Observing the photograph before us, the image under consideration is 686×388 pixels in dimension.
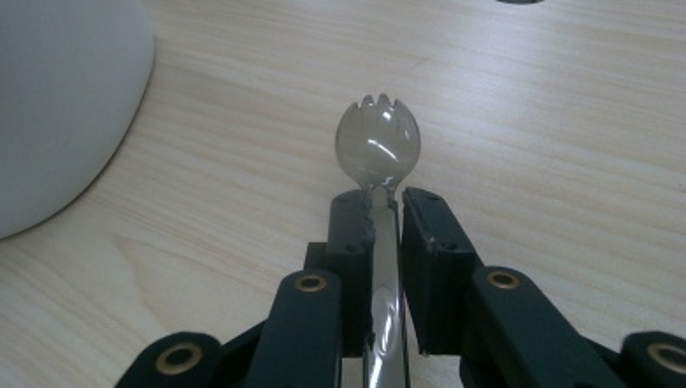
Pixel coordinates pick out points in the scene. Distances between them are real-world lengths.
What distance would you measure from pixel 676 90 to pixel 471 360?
0.195 meters

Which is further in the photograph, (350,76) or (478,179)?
(350,76)

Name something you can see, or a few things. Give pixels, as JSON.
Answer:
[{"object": "clear plastic spork", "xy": [378, 144]}]

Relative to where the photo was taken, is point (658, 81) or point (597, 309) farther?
point (658, 81)

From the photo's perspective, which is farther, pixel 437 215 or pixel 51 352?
pixel 51 352

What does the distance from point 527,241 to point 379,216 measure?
76 millimetres

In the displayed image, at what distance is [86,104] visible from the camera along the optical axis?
166 millimetres

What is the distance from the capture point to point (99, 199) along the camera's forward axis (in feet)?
0.566

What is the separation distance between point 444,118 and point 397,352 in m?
0.131

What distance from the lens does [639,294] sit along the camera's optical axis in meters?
0.130

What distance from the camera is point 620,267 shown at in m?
0.135

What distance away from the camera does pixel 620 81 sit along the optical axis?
0.189 m

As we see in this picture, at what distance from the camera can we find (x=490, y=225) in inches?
5.87

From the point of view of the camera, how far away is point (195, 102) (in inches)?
8.07

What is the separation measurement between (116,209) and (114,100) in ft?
0.178

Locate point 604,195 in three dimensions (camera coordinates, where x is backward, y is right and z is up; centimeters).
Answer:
(-15.3, 10.6, -0.1)

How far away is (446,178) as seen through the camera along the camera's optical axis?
16.3 centimetres

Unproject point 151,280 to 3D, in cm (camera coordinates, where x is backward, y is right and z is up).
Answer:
(-14.8, -7.4, -3.3)
